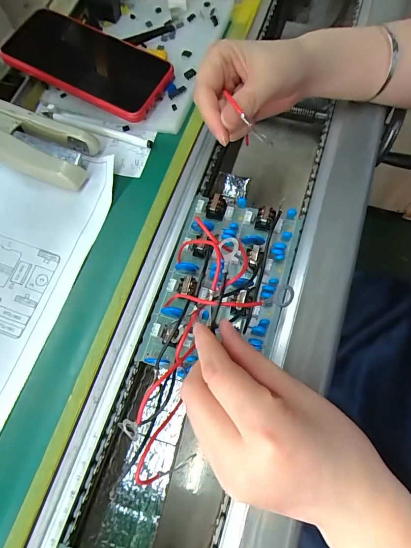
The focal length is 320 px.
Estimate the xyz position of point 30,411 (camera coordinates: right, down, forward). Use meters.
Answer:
(-0.132, 0.103, 0.240)

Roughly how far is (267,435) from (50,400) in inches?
7.22

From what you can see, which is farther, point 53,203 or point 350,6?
point 350,6

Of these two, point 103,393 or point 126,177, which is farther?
point 126,177

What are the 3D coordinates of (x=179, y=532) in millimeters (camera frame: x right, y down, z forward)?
(-24, 243, 301)

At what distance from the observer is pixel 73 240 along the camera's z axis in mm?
288

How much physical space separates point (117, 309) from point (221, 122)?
15.8cm

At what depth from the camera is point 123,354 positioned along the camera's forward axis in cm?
25.3

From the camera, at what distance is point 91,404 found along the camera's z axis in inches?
9.43

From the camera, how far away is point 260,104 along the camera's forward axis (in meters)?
0.219

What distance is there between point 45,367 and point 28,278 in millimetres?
79

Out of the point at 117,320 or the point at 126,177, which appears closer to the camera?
the point at 117,320

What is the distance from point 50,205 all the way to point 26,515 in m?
0.241

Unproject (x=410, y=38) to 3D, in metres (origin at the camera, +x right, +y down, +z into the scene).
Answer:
(0.175, -0.201, 0.272)

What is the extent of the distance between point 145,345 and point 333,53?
0.283m

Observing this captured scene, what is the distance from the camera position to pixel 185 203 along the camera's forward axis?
0.978ft

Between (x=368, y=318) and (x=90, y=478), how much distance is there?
1.130 feet

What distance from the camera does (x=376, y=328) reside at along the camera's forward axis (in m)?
0.386

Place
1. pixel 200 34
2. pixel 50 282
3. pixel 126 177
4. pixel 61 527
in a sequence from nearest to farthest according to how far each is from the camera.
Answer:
pixel 61 527 → pixel 50 282 → pixel 126 177 → pixel 200 34

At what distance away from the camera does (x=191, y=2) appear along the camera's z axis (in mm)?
355

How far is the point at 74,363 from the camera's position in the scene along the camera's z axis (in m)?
0.249

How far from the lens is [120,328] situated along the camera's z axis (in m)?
0.256

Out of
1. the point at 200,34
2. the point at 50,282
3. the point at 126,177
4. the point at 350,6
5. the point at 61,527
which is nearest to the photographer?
the point at 61,527
